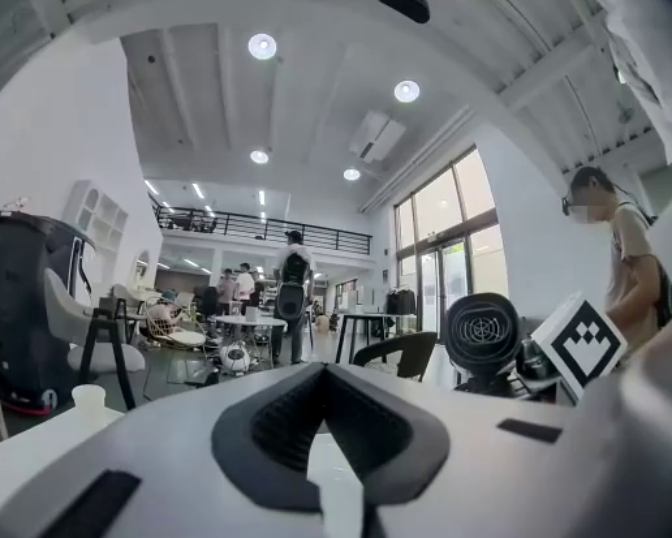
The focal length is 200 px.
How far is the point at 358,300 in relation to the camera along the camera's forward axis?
635.6cm

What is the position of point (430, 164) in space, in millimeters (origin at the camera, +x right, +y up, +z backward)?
(2294, 2499, -4200)

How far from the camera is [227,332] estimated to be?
146.02 inches

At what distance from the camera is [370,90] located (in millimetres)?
3309

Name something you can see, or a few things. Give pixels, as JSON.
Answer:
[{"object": "dryer", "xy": [482, 331]}]

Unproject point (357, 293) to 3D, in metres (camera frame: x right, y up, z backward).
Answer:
(0.708, -0.811, -6.382)

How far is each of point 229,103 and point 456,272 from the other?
6.457 metres

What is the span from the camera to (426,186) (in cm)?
486.6

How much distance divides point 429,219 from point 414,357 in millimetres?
4611

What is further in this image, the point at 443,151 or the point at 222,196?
the point at 222,196

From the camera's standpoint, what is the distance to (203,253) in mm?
4980

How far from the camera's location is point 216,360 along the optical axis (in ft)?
5.962

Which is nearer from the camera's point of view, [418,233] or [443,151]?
[443,151]

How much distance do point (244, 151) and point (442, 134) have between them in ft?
17.076

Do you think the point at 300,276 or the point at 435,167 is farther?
the point at 435,167

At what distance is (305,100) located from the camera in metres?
3.645

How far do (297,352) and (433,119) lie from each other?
544.4cm

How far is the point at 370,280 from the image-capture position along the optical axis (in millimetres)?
6480
